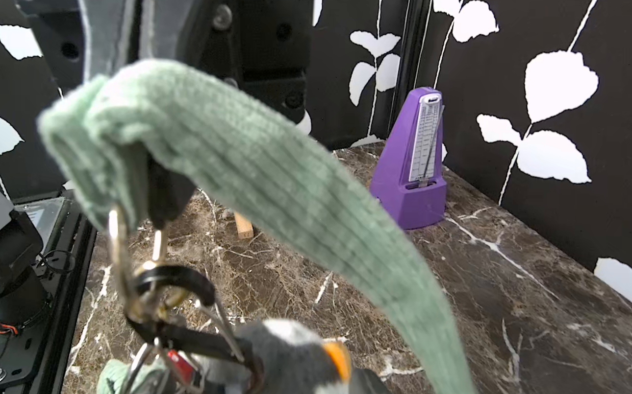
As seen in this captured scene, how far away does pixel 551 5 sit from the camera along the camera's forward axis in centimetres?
51.5

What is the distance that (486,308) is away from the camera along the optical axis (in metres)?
0.469

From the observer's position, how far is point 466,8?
0.636m

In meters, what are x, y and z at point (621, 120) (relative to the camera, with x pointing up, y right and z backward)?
(0.088, 0.361, -0.473)

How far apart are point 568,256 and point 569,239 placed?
0.025 m

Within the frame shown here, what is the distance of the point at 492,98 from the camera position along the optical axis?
626 millimetres

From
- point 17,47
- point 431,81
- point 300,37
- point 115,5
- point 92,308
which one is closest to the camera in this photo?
point 115,5

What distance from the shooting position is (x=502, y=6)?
577 mm

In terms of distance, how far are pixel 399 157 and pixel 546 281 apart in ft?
0.806

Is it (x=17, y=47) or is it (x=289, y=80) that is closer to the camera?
(x=289, y=80)

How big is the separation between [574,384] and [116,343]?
0.515 meters

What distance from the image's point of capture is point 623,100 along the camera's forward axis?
0.468 metres

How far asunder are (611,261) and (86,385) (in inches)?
26.79

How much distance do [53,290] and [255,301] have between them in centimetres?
29.5

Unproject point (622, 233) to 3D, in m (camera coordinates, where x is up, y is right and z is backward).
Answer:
(-0.043, 0.381, -0.498)

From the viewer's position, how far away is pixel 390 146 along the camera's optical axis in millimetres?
564

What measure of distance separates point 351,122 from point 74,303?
0.658m

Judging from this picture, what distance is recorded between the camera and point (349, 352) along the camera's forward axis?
0.404 meters

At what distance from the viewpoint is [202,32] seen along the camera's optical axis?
0.075 m

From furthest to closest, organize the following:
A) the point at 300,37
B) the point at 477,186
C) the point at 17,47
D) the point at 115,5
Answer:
1. the point at 477,186
2. the point at 17,47
3. the point at 300,37
4. the point at 115,5

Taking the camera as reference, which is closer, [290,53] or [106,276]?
[290,53]

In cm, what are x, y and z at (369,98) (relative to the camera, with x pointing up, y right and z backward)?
(21.5, 11.7, -80.2)

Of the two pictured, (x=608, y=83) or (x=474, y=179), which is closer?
(x=608, y=83)
